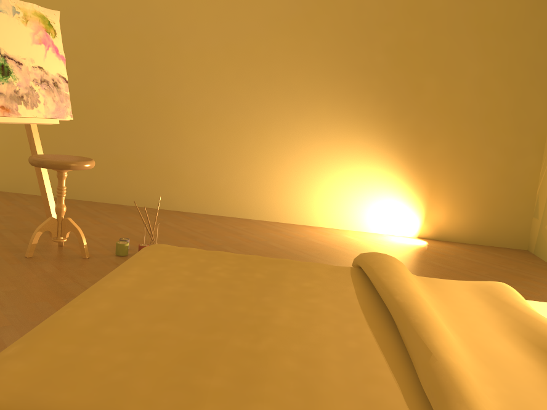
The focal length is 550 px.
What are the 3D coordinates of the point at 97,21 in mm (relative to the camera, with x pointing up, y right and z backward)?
(1541, -1479, -4530)

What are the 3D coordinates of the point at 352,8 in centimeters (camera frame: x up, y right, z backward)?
(157, 63, -435)

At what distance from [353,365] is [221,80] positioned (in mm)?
3755

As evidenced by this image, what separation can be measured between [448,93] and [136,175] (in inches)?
106

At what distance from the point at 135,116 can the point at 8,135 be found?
1.17 metres

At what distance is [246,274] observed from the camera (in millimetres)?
1578

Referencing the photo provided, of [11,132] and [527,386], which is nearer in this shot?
[527,386]

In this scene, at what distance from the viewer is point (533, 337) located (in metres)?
1.25

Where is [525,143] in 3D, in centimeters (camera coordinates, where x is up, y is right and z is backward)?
(49, 201, -439)

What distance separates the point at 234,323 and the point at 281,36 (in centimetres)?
361

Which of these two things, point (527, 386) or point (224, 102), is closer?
point (527, 386)

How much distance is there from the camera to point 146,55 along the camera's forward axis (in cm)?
454

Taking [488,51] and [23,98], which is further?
[488,51]

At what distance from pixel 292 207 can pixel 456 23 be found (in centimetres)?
195

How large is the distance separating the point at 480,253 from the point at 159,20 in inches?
125

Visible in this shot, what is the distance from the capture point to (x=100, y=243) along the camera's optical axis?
3.40 meters

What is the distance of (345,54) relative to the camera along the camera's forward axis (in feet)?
14.4

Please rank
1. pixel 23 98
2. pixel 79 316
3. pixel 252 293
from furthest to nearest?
1. pixel 23 98
2. pixel 252 293
3. pixel 79 316

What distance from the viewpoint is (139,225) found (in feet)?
13.2

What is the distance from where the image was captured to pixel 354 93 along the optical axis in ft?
14.6

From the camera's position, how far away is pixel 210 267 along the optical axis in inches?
63.7

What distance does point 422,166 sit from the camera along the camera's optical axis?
14.7 ft

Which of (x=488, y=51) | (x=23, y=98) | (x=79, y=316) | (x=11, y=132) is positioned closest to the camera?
(x=79, y=316)
